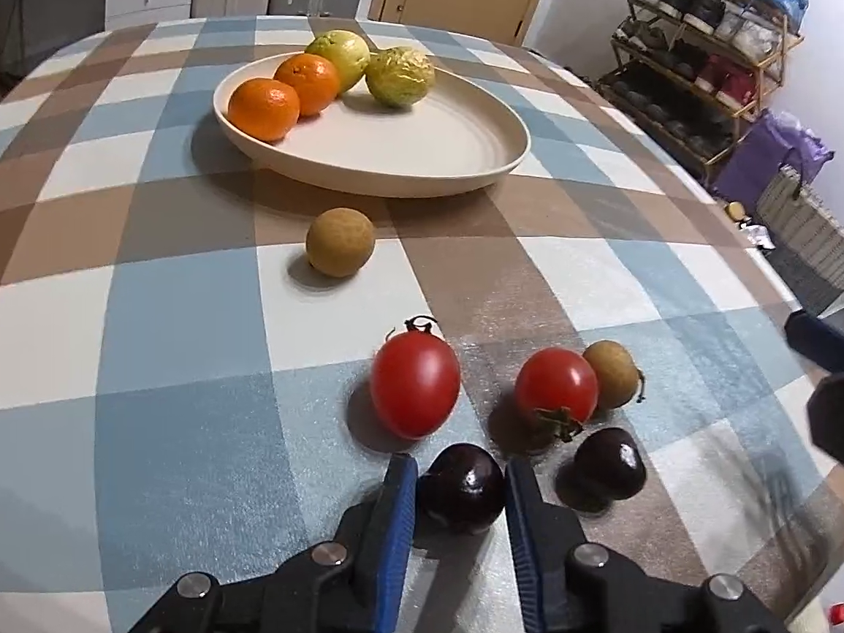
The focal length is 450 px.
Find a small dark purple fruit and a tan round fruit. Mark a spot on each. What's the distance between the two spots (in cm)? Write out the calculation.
Small dark purple fruit: at (462, 489), depth: about 13.0 cm
Tan round fruit: at (340, 242), depth: about 18.4 cm
Gap in the image plane: about 10.2 cm
Depth gap = 18.4 - 13.0 = 5.4 cm
Distance = sqrt(gap in the image plane^2 + depth gap^2) = sqrt(10.2^2 + 5.4^2) = 11.5 cm
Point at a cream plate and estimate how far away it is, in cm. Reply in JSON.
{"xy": [457, 139], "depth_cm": 31.7}
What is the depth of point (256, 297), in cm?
18.2
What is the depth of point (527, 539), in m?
0.086
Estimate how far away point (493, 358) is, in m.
0.201
